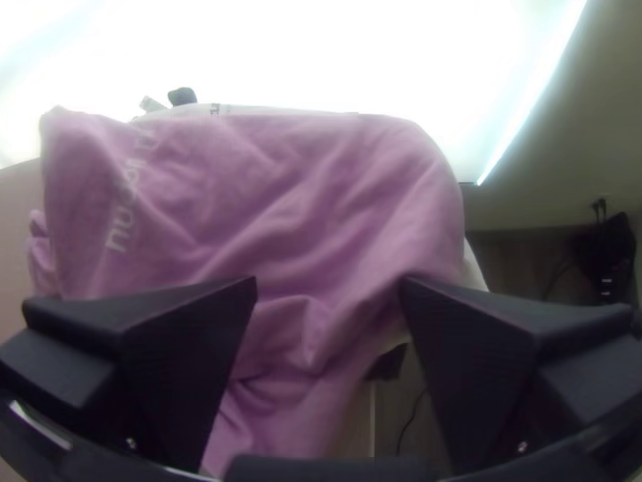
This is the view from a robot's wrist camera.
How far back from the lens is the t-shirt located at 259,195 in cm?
15.9 cm.
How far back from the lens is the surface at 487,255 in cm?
107.3 cm.
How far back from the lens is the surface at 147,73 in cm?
35.7 cm.
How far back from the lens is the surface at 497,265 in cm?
105.7 cm.
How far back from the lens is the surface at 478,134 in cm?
49.3 cm.
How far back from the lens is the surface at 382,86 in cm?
40.2 cm.
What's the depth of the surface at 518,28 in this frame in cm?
26.6 cm.
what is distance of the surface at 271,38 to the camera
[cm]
32.4 cm.
